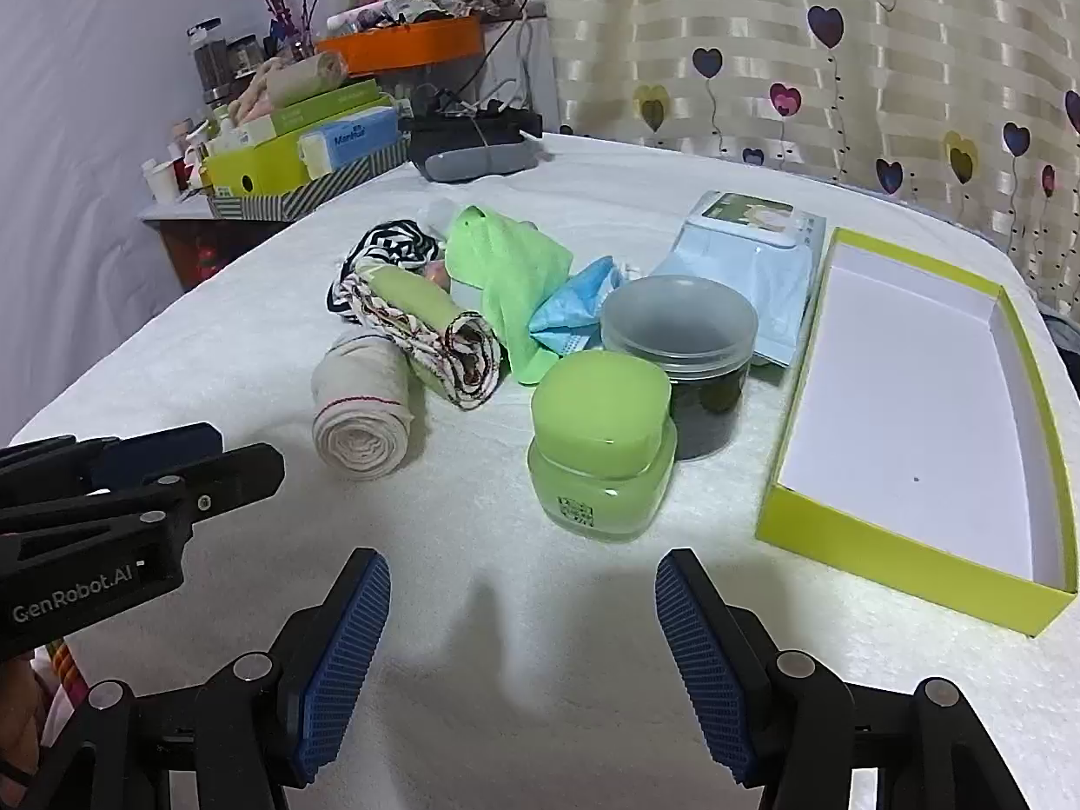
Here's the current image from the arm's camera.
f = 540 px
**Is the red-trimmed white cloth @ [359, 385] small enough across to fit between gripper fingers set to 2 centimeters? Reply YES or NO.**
NO

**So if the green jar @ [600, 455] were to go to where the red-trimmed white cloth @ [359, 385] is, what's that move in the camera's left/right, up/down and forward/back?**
Left 9.8 centimeters, then up 2.8 centimeters, then forward 5.6 centimeters

